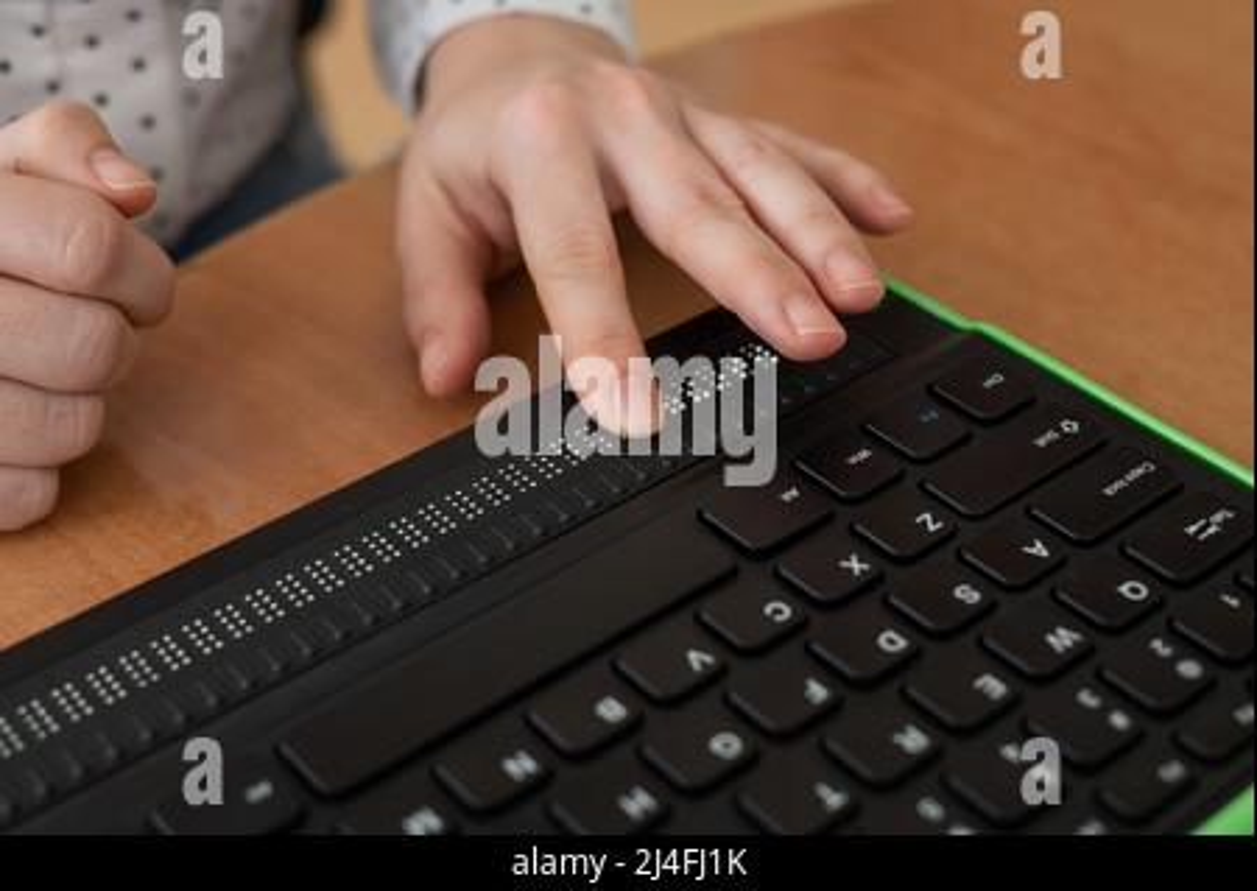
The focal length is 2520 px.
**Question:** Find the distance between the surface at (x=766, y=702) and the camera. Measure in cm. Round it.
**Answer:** 45 centimetres from the camera.

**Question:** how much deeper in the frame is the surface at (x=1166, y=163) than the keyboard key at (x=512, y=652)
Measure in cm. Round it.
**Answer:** The surface at (x=1166, y=163) sits 19 centimetres further back.

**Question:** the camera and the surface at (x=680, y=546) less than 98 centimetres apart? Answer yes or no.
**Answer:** yes

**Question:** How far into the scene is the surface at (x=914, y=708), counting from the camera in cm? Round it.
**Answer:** Estimated at 45 centimetres.

